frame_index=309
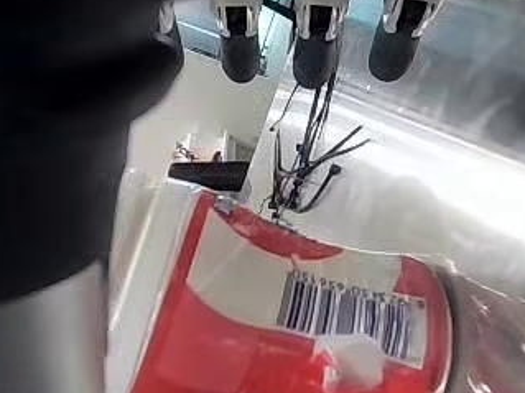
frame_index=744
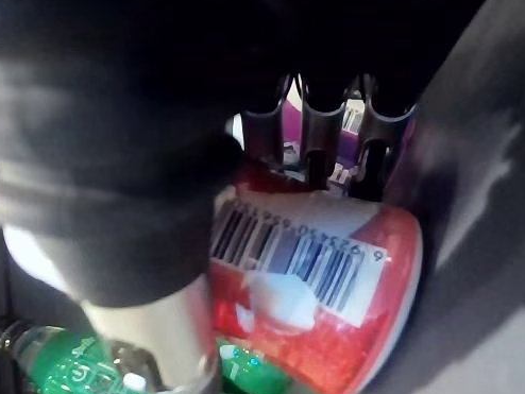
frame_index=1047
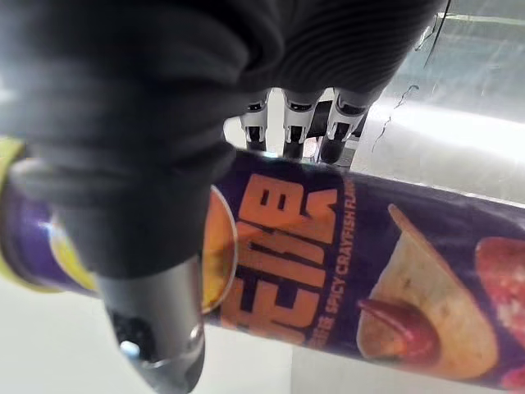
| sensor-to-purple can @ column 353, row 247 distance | 8.4 centimeters |
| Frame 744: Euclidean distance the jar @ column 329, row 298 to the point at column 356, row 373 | 2.2 centimeters |
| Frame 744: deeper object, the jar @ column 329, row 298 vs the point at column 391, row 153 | the point at column 391, row 153 |
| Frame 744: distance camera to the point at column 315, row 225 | 9.5 centimeters |
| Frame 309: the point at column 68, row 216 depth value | 6.1 centimeters |
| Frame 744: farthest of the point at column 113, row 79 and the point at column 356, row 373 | the point at column 356, row 373 |
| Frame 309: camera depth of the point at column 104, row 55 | 5.3 centimeters |
